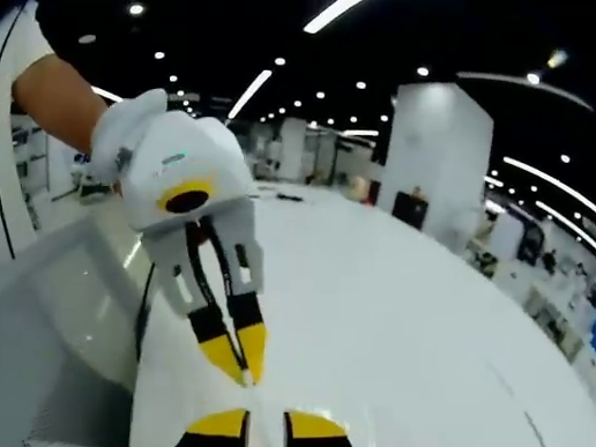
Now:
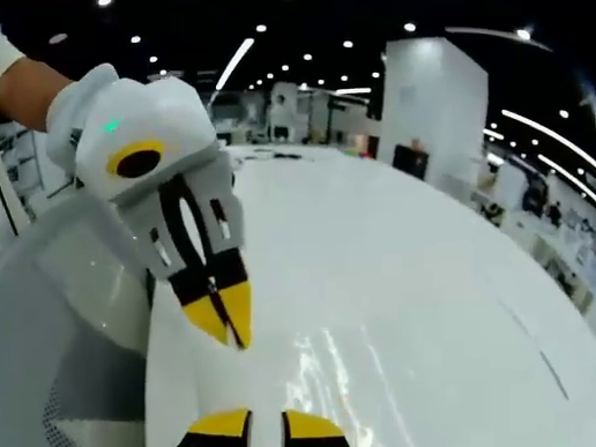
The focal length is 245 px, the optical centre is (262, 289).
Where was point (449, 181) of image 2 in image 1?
[446, 231]
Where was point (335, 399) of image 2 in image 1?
out of view
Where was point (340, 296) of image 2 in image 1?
[328, 361]
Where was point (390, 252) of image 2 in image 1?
[383, 313]
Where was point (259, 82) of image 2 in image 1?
[270, 115]
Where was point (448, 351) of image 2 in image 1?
[430, 420]
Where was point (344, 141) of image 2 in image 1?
[346, 183]
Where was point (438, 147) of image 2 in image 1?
[438, 195]
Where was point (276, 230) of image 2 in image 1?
[271, 282]
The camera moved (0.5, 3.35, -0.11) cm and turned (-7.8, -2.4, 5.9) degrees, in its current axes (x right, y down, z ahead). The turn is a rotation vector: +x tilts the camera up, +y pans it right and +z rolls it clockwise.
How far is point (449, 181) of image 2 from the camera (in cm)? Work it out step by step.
In image 1: (446, 231)
Lens distortion: too large to triangulate
Depth ≈ 167.5 cm
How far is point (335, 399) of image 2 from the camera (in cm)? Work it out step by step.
In image 1: out of view, so can't triangulate
Depth ≈ 19.5 cm
